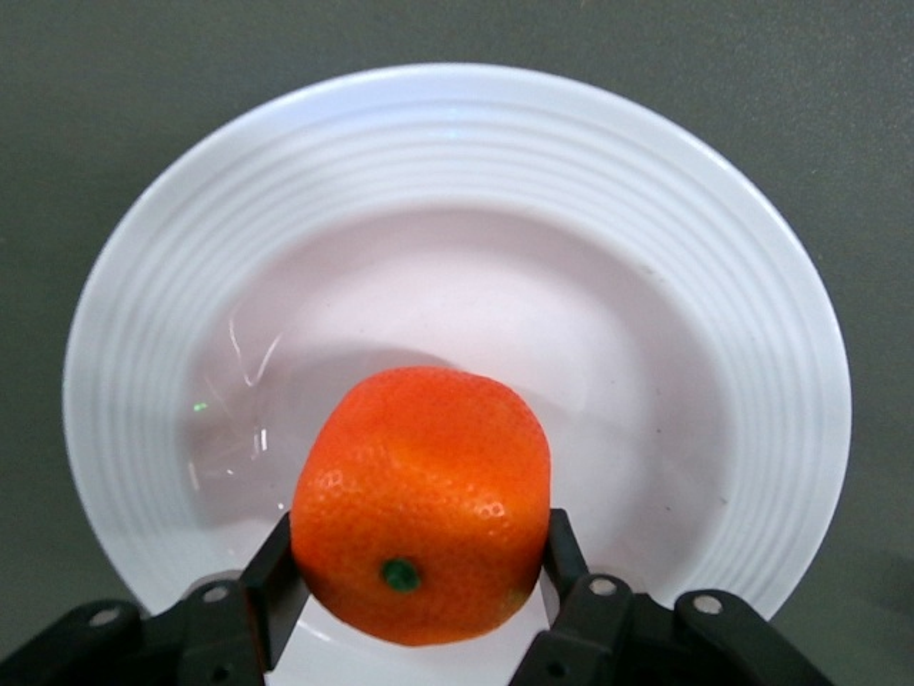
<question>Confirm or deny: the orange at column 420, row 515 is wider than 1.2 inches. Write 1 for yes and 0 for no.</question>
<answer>1</answer>
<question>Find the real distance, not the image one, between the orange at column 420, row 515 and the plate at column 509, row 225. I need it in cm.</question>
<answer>That's roughly 7.7 centimetres.</answer>
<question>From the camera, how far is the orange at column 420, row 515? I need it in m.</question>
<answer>Roughly 0.118 metres from the viewpoint.</answer>
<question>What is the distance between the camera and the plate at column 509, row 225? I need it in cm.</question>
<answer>Maybe 14.7 centimetres.</answer>
